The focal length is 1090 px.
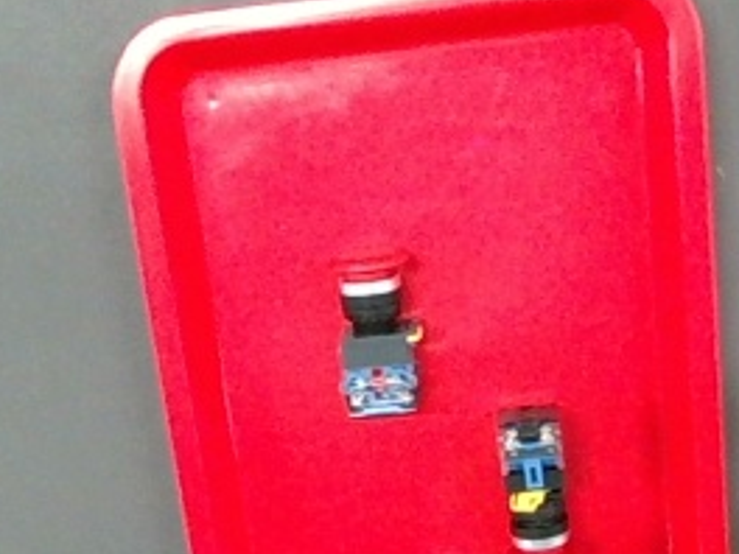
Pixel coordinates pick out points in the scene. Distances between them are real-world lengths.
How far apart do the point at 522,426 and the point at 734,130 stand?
17.0 centimetres

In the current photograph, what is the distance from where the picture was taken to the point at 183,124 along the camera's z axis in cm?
53.1

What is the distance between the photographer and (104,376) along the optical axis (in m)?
0.552

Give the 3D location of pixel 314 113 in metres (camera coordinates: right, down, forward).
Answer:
(-0.025, -0.076, 0.526)

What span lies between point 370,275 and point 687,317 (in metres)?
0.149

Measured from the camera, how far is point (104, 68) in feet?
1.748

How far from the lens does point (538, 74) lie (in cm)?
51.3

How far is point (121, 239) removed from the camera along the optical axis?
0.542 meters

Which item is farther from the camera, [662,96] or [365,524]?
[365,524]

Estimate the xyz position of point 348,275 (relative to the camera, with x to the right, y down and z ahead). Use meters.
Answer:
(-0.009, 0.000, 0.508)

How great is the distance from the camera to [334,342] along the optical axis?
0.536 metres

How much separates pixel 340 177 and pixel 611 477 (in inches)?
7.84

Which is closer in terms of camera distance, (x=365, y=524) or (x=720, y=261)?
(x=720, y=261)

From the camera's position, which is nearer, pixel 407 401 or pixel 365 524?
pixel 407 401

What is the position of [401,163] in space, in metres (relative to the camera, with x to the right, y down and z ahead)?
(0.016, -0.053, 0.524)

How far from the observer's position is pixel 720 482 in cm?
50.9

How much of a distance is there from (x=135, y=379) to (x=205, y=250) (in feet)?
0.247

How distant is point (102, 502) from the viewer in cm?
56.0

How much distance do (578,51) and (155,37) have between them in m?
0.193

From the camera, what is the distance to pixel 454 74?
20.35 inches

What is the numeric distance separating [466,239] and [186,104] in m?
0.147
